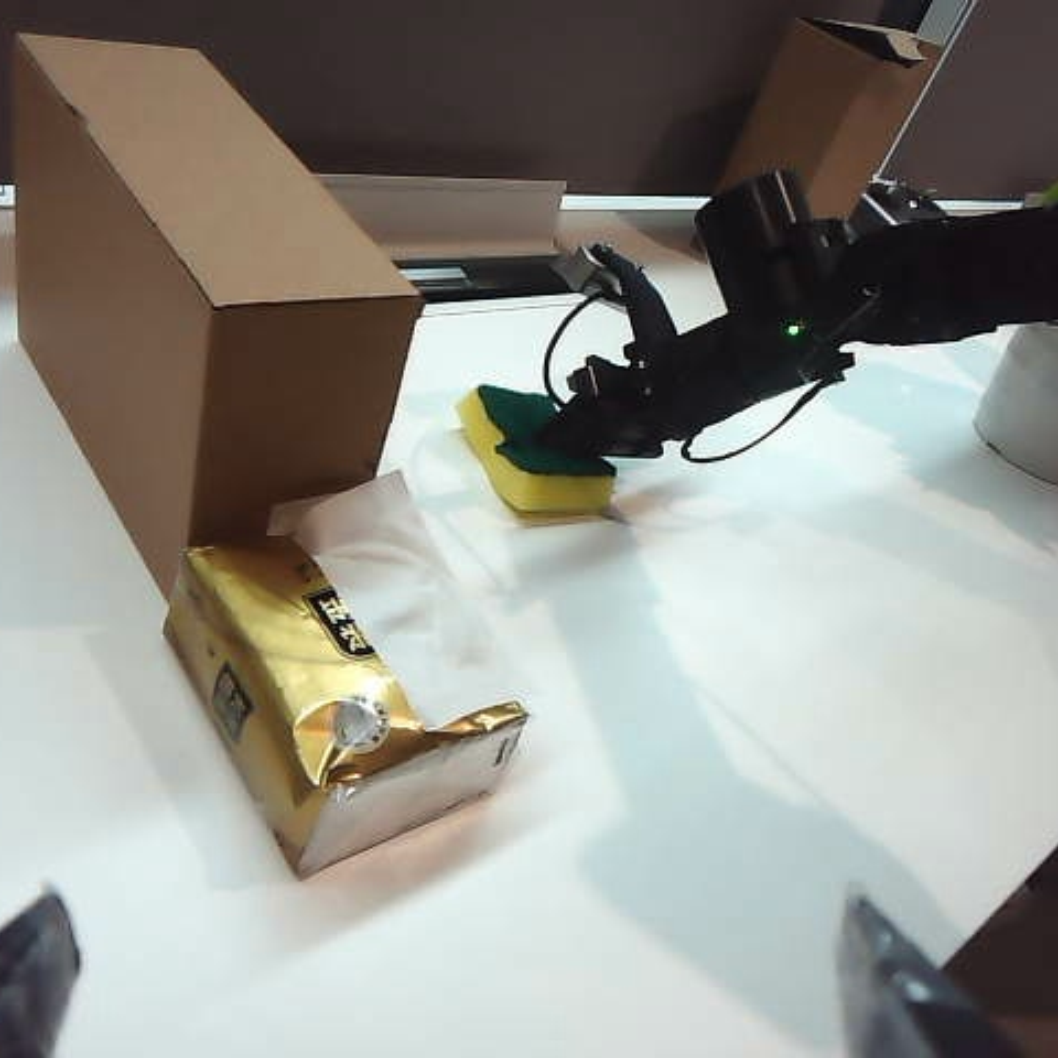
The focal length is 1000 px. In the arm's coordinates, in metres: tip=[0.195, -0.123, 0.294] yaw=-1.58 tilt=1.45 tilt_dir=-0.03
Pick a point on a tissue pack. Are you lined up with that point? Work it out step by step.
Tissue pack: pixel (342, 765)
Spot straight below the gripper: below the picture
Gap right in the picture: about -0.014 m
Gap up in the picture: about 0.195 m
Picture right, in the arm's axes = (cos(yaw), sin(yaw)) = (cos(-1.58), sin(-1.58)) = (-0.009, -1.000)
Picture up, in the arm's axes = (-sin(yaw), cos(yaw)) = (1.000, -0.009)
Move = gap right * picture right + gap up * picture up = -0.014 * (-0.009, -1.000) + 0.195 * (1.000, -0.009) = (0.195, 0.012) m
Goal = tip + move = (0.195, -0.123) + (0.195, 0.012) = (0.390, -0.111) m
Length of the move = sqrt(0.195^2 + 0.012^2) = 0.195 m
Lined up (within 0.02 m)? 0.195 >= 0.02, so no
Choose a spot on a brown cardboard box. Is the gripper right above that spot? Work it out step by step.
Brown cardboard box: pixel (214, 325)
Spot straight below the gripper: below the picture
Gap right in the picture: about -0.096 m
Gap up in the picture: about 0.283 m
Picture right, in the arm's axes = (cos(yaw), sin(yaw)) = (cos(-1.58), sin(-1.58)) = (-0.009, -1.000)
Picture up, in the arm's axes = (-sin(yaw), cos(yaw)) = (1.000, -0.009)
Move = gap right * picture right + gap up * picture up = -0.096 * (-0.009, -1.000) + 0.283 * (1.000, -0.009) = (0.284, 0.093) m
Goal = tip + move = (0.195, -0.123) + (0.284, 0.093) = (0.479, -0.030) m
Length of the move = sqrt(0.284^2 + 0.093^2) = 0.299 m
Lined up (within 0.02 m)? 0.299 >= 0.02, so no
